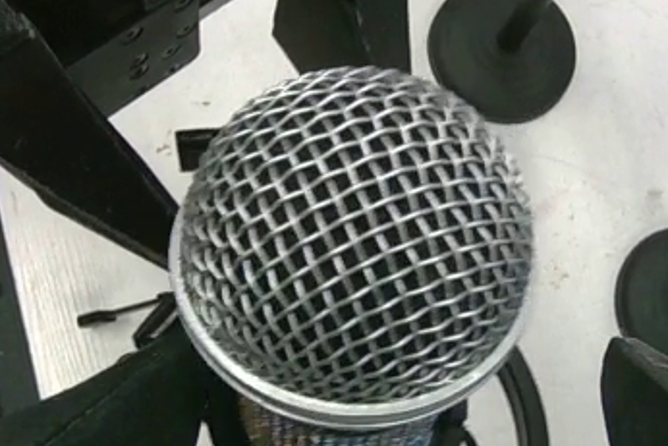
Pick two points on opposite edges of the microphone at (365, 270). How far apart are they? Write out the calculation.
Physical size ~ 5.1 cm
Edge pixels: (203, 358), (522, 185)
Apparent size = sqrt((522 - 203)**2 + (358 - 185)**2) = 363 px
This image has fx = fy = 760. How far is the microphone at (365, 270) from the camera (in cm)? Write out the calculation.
Distance from the camera = focal length * physical size / apparent size = 760 * 5.1 / 363 = 10.7 cm
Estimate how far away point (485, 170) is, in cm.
10.7
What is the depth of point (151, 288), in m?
0.492
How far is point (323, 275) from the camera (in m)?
0.101
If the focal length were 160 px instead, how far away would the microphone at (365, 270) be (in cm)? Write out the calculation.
Distance from the camera = focal length * physical size / apparent size = 160 * 5.1 / 363 = 2.2 cm
